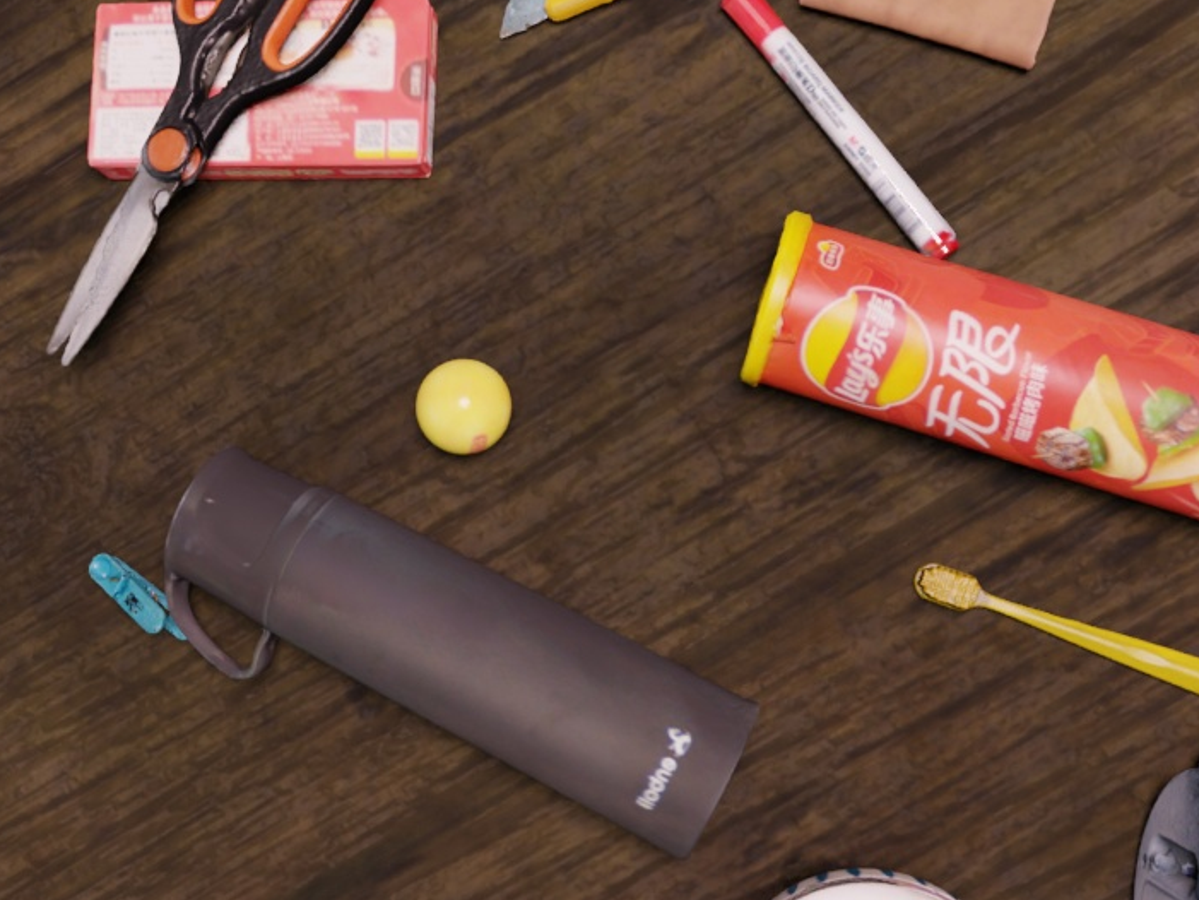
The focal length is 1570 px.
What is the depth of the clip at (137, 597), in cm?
68.2
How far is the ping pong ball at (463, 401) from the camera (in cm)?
65.9
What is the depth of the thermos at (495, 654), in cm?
64.1
